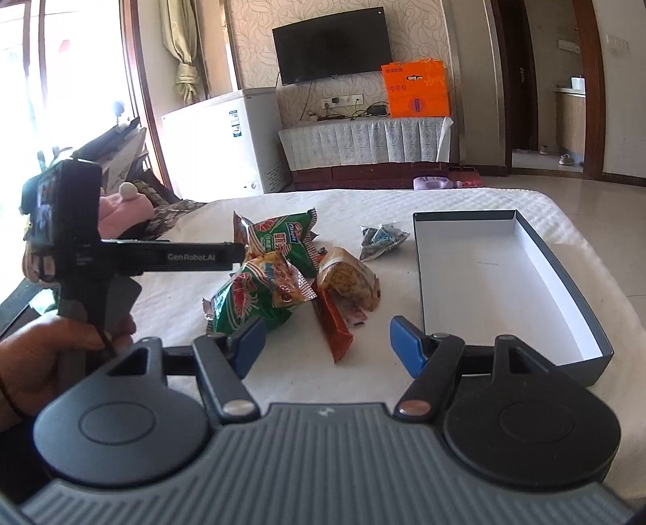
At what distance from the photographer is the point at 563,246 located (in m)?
0.358

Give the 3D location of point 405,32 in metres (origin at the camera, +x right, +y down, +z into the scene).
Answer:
(0.593, -1.648, 1.809)

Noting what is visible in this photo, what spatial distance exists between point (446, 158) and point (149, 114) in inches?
94.15

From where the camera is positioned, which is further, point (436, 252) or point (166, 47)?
point (166, 47)

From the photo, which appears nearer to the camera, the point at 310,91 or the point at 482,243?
the point at 482,243

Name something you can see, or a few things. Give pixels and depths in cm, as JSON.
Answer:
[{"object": "orange packet", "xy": [333, 329], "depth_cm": 29.4}, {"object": "tabletop", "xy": [363, 380], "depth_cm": 24.8}, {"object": "tan bun pack", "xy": [349, 279], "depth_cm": 32.8}, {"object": "dark packet", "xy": [380, 240], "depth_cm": 43.1}, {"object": "box", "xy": [494, 289], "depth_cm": 31.4}]

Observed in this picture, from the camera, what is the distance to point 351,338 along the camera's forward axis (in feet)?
0.903

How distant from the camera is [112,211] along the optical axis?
2.015ft

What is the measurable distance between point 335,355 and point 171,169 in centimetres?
255.0

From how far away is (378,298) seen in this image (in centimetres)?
34.6

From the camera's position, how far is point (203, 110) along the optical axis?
191.4 cm

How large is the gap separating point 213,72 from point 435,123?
2.068 meters

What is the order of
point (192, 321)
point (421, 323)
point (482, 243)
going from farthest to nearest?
point (482, 243), point (192, 321), point (421, 323)

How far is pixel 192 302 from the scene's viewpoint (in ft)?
1.296

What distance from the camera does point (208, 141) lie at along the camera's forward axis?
2.041m

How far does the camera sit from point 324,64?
204.8 cm

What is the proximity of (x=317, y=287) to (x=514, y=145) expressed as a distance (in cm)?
365.8

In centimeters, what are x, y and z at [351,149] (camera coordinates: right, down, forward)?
(16.1, -68.5, 200.5)
